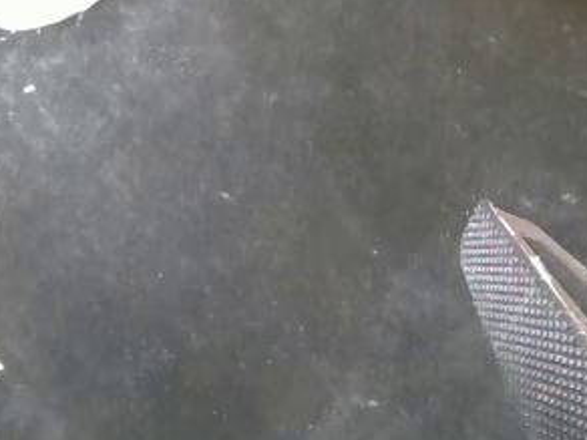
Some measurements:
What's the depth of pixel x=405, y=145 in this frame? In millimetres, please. 249 mm
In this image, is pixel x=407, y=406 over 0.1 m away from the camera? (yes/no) yes
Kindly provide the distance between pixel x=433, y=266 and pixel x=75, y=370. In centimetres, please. 15.3 cm
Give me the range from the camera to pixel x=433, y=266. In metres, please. 0.245 m
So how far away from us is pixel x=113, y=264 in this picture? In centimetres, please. 27.0 cm
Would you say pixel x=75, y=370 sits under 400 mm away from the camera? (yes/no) yes
